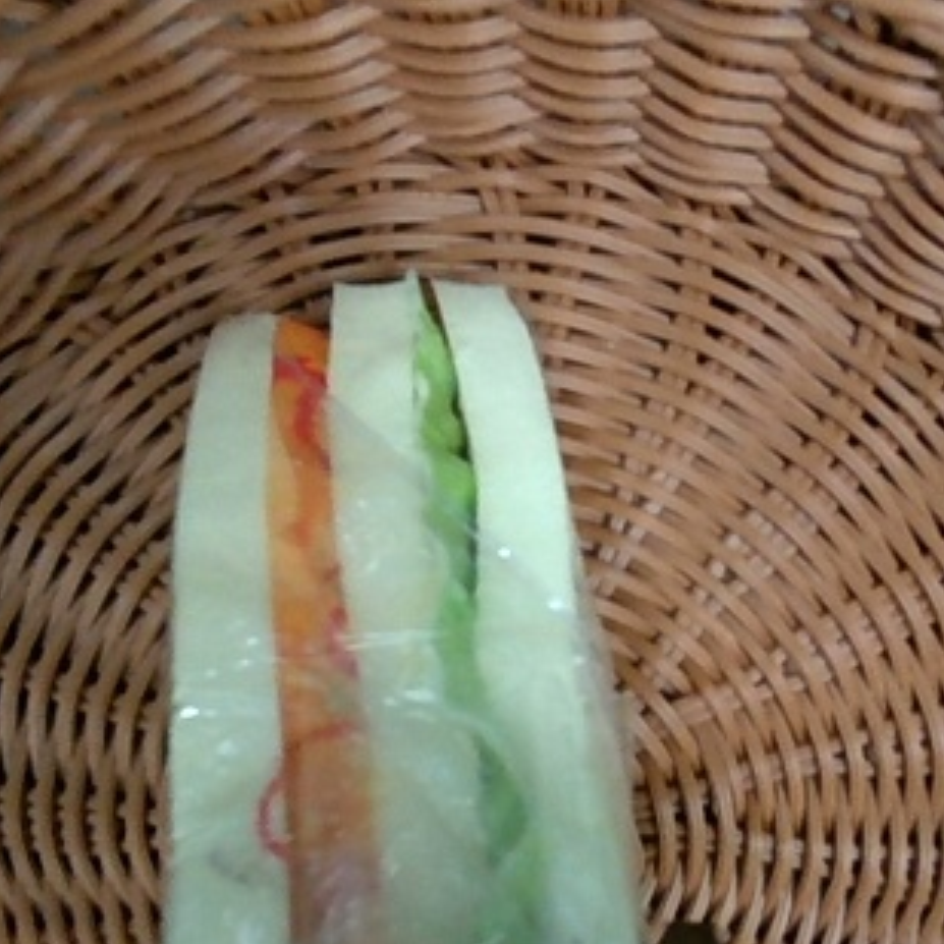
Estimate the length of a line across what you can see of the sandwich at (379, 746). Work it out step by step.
Real size ≈ 5.1 cm
Opposite edges: (169, 746), (621, 746)
Size in the image = 621 − 169 = 452 px
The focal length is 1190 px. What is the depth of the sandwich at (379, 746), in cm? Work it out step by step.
Depth = focal length × real size ÷ size in the image = 1190 × 5.1 ÷ 452 = 13.4 cm
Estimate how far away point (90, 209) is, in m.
0.178
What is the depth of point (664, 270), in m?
0.192
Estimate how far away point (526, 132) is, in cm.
18.5
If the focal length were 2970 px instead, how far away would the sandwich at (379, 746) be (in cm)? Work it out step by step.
Depth = focal length × real size ÷ size in the image = 2970 × 5.1 ÷ 452 = 33.5 cm
